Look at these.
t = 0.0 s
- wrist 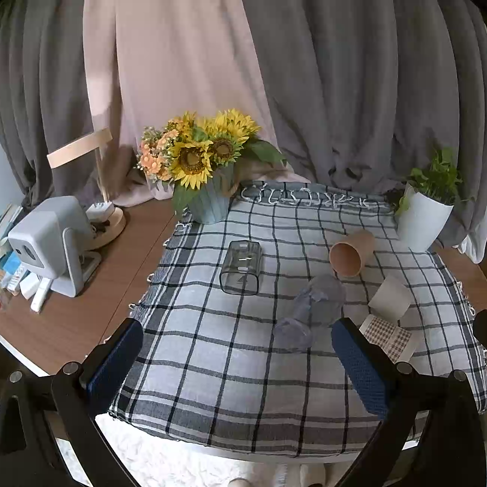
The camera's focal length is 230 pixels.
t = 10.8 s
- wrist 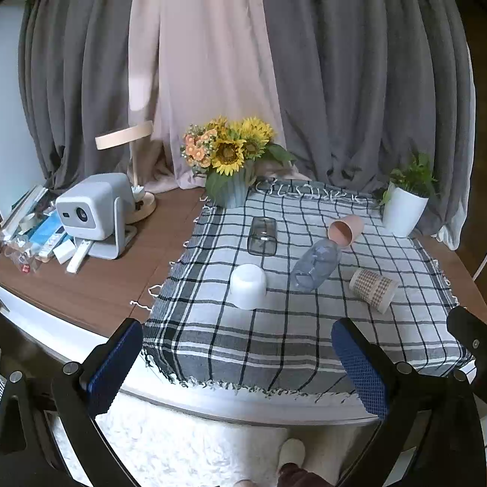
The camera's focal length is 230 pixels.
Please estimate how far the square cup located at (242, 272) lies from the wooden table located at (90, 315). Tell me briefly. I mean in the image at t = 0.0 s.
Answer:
About 0.315 m, straight-line.
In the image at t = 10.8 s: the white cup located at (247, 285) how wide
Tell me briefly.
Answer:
That'd be about 0.063 m.
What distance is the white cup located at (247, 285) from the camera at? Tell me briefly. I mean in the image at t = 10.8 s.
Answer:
It's roughly 0.386 m from the lens.
